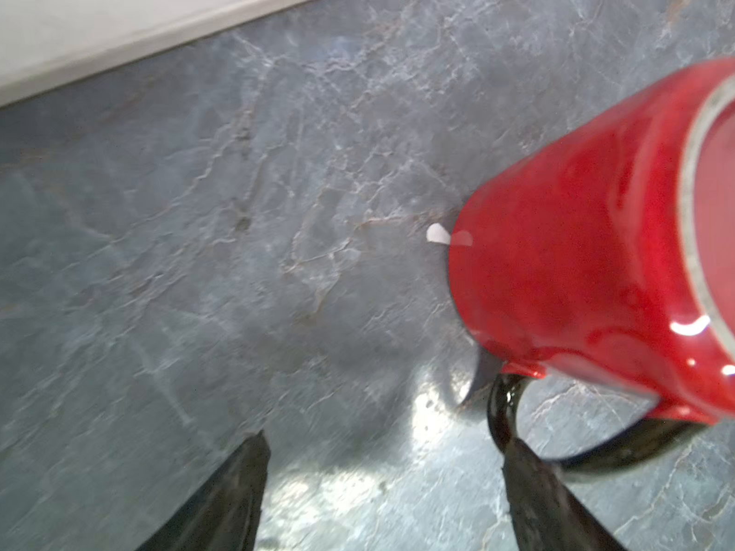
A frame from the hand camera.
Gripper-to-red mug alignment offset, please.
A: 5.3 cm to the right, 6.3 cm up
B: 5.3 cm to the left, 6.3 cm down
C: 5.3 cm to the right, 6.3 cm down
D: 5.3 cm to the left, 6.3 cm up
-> A
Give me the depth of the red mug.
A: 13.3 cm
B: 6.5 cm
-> B
